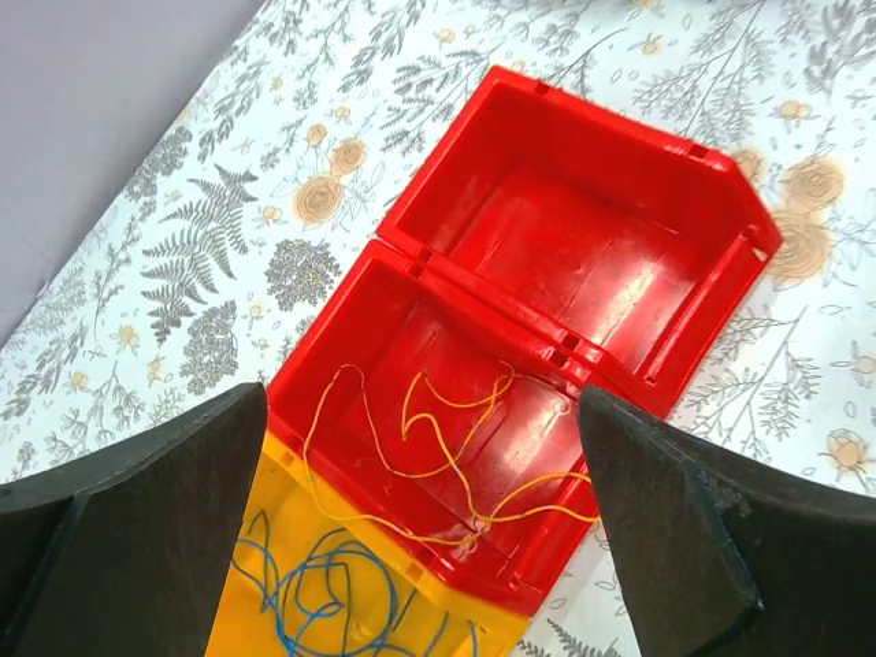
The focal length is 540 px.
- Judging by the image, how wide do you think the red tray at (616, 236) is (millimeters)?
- 119 mm
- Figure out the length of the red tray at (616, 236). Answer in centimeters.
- 18.0 cm
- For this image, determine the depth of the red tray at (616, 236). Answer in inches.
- 13.3 in
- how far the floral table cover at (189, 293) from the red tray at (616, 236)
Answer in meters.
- 0.324 m
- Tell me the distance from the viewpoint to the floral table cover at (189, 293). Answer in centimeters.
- 42.7 cm
